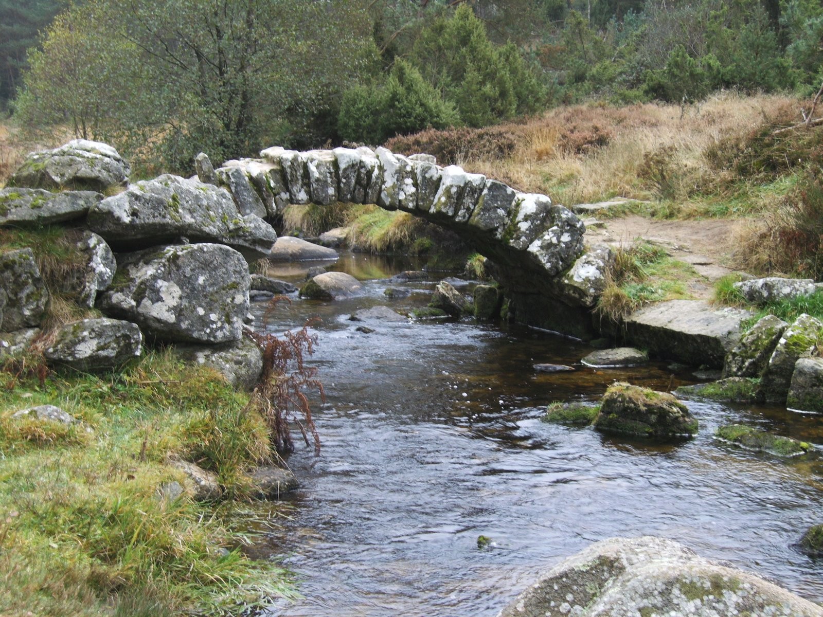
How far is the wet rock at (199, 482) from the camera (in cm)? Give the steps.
Edges: (177, 458), (208, 500)
Physical span ≈ 34.5 cm
Apparent span = sqrt((208 - 177)^2 + (500 - 458)^2) = 52 px
Focal length ≈ 750 px
Depth = focal length * physical span / apparent span = 750 * 34.5 / 52 = 497.6 cm
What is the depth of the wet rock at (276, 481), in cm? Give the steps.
Edges: (252, 481), (298, 481)
Physical span ≈ 33.6 cm
Apparent span = 298 - 252 = 46 px
Depth = focal length * physical span / apparent span = 750 * 33.6 / 46 = 547.8 cm
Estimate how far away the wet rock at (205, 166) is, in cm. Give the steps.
Edges: (201, 152), (209, 183)
Physical span ≈ 36.3 cm
Apparent span = sqrt((209 - 201)^2 + (183 - 152)^2) = 32 px
Depth = focal length * physical span / apparent span = 750 * 36.3 / 32 = 850.8 cm
